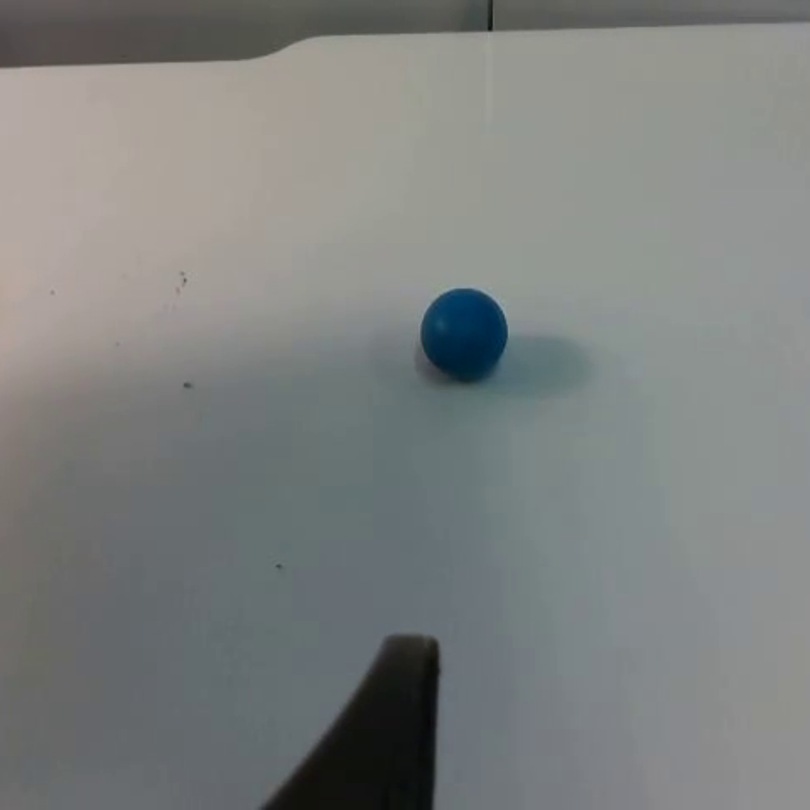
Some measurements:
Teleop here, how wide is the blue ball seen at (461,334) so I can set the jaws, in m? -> 0.040
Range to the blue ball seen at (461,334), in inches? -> 18.3
